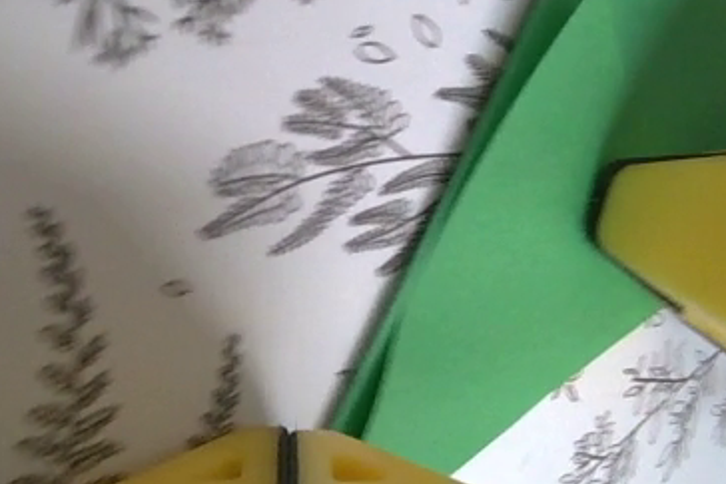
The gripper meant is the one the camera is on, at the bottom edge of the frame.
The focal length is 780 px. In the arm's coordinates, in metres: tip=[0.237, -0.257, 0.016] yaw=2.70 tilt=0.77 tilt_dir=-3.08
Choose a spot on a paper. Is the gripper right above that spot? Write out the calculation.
Paper: at (585, 162)
Spot straight below the gripper: (272, 458)
Error right in the image: about 0.064 m
Error up in the image: about 0.033 m
Image right, in the arm's axes = (cos(yaw), sin(yaw)) = (cos(2.70), sin(2.70)) = (-0.904, 0.427)
Image up, in the arm's axes = (-sin(yaw), cos(yaw)) = (-0.427, -0.904)
Move = error right * image right + error up * image up = 0.064 * (-0.904, 0.427) + 0.033 * (-0.427, -0.904) = (-0.072, -0.003) m
Target = tip + move = (0.237, -0.257) + (-0.072, -0.003) = (0.165, -0.260) m
Distance to move = sqrt((-0.072)^2 + (-0.003)^2) = 0.072 m
Lined up (within 0.02 m)? 0.072 >= 0.02, so no
